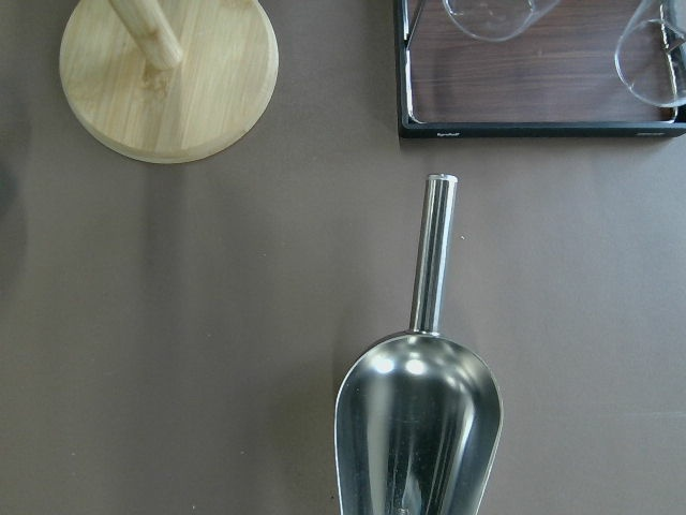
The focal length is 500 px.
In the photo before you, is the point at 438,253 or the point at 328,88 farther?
the point at 328,88

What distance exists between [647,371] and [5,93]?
0.482 meters

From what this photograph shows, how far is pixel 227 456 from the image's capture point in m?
0.316

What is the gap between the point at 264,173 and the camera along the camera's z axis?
344 mm

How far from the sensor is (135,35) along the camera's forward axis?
0.990ft

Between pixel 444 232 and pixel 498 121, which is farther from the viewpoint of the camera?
pixel 498 121

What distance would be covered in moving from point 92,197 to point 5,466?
0.586 ft

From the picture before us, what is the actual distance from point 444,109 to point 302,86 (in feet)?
0.336

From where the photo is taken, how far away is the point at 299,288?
13.14 inches

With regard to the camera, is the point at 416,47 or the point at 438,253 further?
the point at 416,47

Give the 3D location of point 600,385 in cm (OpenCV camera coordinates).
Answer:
(17.2, 8.7, 33.2)

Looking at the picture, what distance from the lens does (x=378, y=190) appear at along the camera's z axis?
346 millimetres

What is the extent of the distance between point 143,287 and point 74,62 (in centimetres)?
16.1

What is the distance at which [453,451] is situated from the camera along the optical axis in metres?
0.292

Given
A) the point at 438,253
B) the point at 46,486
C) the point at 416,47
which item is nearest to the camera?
the point at 438,253

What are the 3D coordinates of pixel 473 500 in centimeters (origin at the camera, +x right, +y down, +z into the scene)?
(7.6, 14.4, 29.1)

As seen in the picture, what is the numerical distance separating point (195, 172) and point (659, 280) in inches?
13.03

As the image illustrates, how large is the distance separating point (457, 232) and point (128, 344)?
0.233 m

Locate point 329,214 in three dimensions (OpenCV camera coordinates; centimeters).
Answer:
(-1.0, -2.9, 34.2)

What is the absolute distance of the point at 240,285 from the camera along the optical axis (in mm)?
332

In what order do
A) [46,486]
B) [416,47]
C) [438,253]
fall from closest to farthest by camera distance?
[438,253], [46,486], [416,47]

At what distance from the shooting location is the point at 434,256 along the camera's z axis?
0.287 metres

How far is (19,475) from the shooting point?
30.9cm
